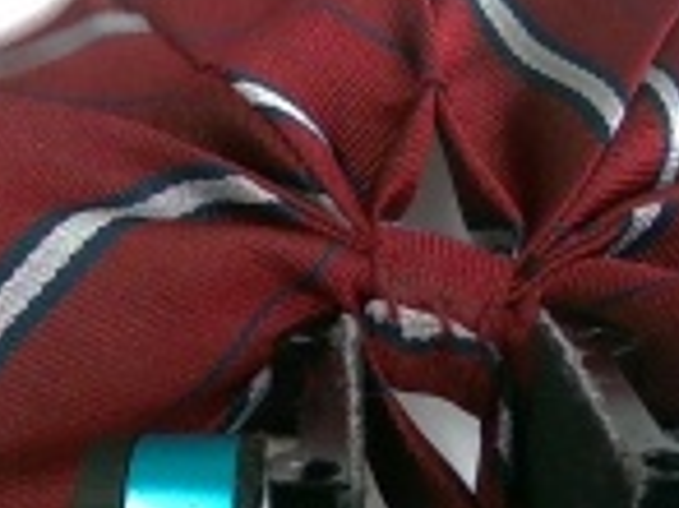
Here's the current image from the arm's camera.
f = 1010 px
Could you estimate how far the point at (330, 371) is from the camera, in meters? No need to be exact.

The camera is 0.09 m from the point at (330, 371).

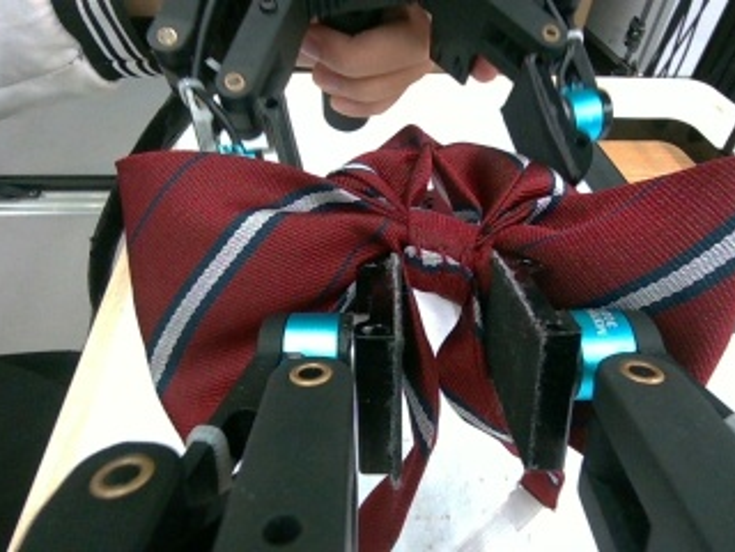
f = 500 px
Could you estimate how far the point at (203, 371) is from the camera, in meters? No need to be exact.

The camera is 0.09 m from the point at (203, 371).

